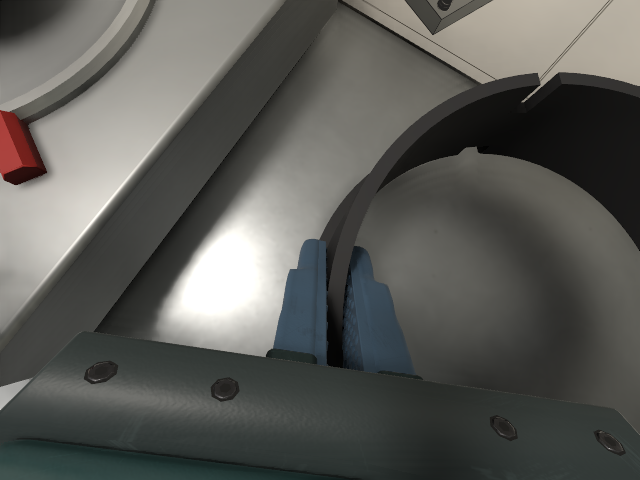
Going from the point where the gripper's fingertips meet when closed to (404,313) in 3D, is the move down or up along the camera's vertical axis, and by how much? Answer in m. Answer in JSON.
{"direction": "down", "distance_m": 0.040}

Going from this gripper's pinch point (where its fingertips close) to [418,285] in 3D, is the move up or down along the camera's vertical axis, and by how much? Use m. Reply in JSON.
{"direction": "down", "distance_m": 0.021}

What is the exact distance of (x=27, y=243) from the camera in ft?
0.441

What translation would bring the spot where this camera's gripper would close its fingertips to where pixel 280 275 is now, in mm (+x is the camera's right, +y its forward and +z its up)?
(-32, 63, -14)

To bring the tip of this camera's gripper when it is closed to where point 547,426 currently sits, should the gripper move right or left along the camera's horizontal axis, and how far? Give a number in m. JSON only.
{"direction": "right", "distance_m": 0.037}

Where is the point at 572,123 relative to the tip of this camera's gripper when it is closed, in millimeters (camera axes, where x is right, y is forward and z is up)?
(129, 20, 72)

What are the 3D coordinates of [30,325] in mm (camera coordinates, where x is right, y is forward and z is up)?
(-121, 135, -36)

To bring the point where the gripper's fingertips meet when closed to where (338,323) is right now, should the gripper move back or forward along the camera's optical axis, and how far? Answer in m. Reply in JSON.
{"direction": "back", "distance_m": 0.038}

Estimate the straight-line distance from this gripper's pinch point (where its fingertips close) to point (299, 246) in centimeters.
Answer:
7.1

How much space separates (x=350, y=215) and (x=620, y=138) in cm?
16.2

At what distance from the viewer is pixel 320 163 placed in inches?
9.17

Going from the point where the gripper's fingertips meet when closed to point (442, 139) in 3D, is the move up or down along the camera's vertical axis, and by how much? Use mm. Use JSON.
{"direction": "up", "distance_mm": 64}

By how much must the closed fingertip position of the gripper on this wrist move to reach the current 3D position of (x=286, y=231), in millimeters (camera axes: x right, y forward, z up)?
(-29, 69, 16)

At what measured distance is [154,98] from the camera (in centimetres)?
15.2

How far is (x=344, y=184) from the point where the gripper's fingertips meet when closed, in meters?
0.094

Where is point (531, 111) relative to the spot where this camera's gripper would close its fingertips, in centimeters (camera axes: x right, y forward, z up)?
(10.3, 1.4, 7.6)

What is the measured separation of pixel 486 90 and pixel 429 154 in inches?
2.08

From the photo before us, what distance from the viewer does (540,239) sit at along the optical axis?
0.236 meters

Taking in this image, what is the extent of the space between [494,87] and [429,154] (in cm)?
5.3

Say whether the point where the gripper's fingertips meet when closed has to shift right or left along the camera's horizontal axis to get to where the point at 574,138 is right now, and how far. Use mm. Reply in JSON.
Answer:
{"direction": "right", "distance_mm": 138}
